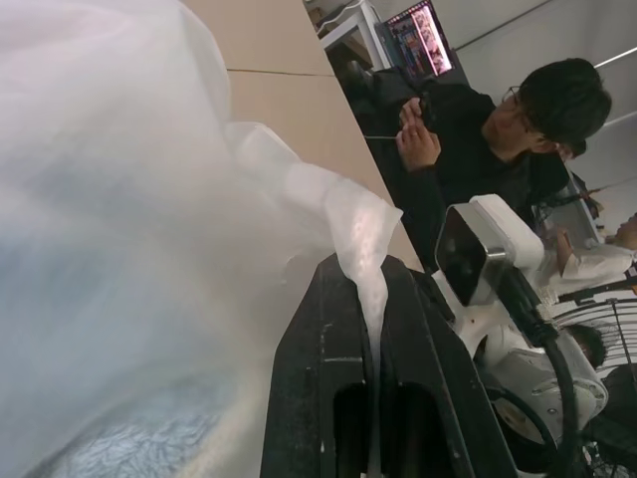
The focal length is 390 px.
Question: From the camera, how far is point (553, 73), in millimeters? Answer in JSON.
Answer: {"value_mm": 899}

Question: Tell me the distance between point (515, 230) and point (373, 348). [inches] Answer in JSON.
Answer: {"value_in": 5.1}

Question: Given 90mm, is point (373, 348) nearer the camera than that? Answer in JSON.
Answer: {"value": true}

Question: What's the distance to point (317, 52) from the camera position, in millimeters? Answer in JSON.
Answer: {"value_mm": 576}

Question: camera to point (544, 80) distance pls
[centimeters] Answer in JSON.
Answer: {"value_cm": 90.6}

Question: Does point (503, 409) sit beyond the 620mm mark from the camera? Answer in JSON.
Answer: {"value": false}

